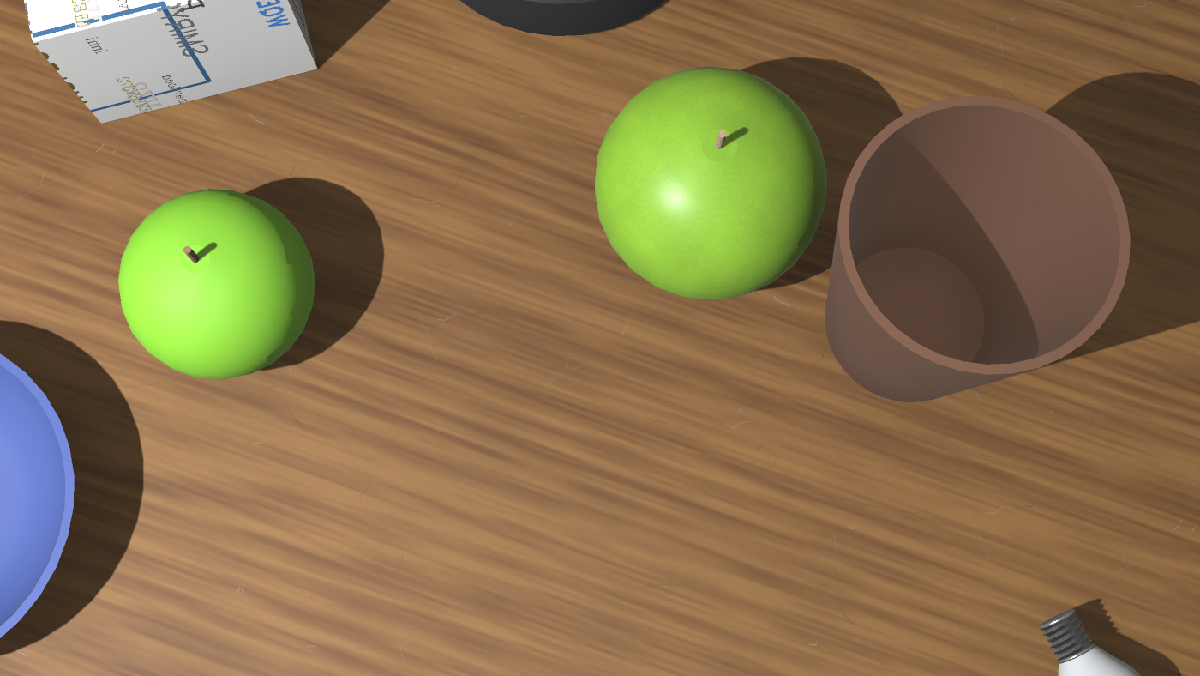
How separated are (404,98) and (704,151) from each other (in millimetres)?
142

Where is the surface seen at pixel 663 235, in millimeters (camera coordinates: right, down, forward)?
(21, -34, 482)

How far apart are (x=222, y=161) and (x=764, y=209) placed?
0.213 m

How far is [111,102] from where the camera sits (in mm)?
541

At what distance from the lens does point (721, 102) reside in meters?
0.481

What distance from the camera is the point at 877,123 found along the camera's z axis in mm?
558

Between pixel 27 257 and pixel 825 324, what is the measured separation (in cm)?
29.9

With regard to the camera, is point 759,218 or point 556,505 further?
point 556,505

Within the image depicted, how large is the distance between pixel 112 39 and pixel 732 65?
0.228 meters

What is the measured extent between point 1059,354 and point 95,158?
0.358 m

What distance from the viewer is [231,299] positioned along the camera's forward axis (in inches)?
18.89

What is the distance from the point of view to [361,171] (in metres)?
0.552

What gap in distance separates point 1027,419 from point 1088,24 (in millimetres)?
161

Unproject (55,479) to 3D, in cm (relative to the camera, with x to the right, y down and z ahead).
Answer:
(-19.0, 4.9, 50.5)

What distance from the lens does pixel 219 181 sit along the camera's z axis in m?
0.550

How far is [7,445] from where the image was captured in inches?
20.47

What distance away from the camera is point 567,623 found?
512 mm

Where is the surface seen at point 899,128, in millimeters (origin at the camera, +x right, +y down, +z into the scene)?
(91, -64, 442)

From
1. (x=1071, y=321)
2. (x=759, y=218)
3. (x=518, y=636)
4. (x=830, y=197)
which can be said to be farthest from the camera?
(x=830, y=197)

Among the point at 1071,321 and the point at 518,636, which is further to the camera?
the point at 518,636

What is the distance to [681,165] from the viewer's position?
18.72 inches

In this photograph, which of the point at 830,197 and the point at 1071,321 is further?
the point at 830,197

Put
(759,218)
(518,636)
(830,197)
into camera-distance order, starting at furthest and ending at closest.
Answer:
(830,197) > (518,636) > (759,218)
